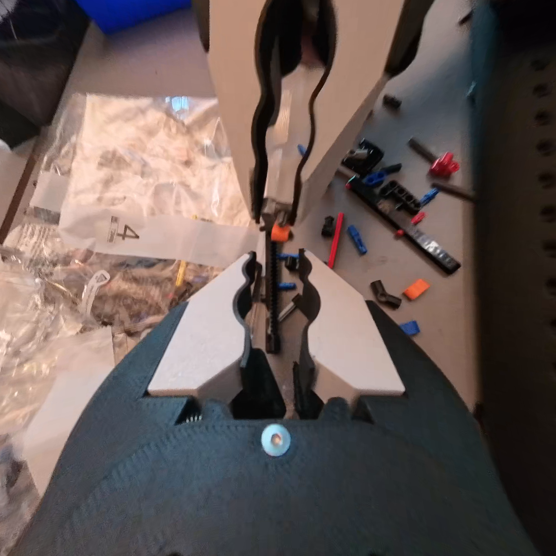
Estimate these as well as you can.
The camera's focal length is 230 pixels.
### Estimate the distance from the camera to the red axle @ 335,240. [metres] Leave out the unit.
0.182

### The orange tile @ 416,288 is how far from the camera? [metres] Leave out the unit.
0.159

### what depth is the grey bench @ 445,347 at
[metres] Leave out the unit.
0.152

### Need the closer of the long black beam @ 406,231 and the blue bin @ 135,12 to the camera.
long black beam

